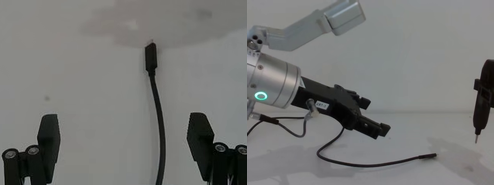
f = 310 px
In this picture, how far from the camera is the surface at (146, 26), in meters? Round it. -> 0.32
Depth reading at the surface at (57, 4), in meters? Round it. -> 0.35
If I'm looking through this camera, how far away is the surface at (105, 79), in meters? Round it. -> 0.29
